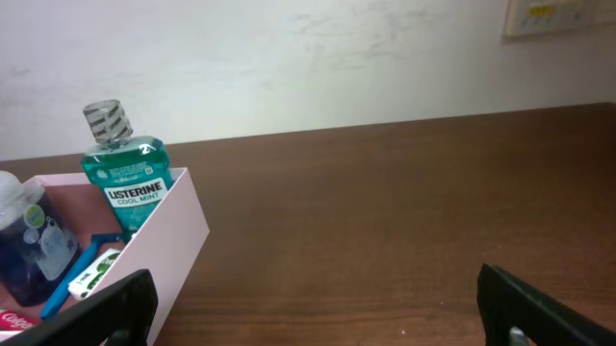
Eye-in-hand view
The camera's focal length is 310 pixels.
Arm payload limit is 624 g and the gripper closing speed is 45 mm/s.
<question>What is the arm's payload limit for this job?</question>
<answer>624 g</answer>
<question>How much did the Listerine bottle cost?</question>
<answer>The photo doesn't show its price, so I can't tell.</answer>
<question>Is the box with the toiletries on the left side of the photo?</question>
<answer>Yes, on the left.</answer>
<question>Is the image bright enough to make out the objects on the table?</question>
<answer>Yes, the lighting is adequate and the objects can be made out clearly.</answer>
<question>How far in front of the tool tip does the mouthwash bottle seen at (125, 183) sit along the gripper's axis, ignoring sideways offset?</question>
<answer>Around 202 mm</answer>
